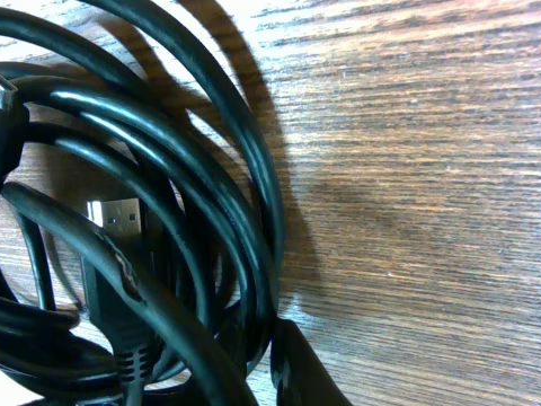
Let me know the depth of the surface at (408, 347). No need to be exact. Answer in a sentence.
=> From where the picture was taken, the surface at (408, 347) is about 4 in away.
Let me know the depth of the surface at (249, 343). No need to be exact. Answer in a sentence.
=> From where the picture was taken, the surface at (249, 343) is about 4 in away.
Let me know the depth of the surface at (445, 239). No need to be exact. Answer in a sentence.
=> From where the picture was taken, the surface at (445, 239) is about 3 in away.
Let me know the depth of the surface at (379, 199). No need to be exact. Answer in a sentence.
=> From where the picture was taken, the surface at (379, 199) is about 3 in away.
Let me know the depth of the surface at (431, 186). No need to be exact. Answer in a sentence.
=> From where the picture was taken, the surface at (431, 186) is about 3 in away.
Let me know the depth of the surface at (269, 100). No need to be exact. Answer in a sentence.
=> From where the picture was taken, the surface at (269, 100) is about 3 in away.
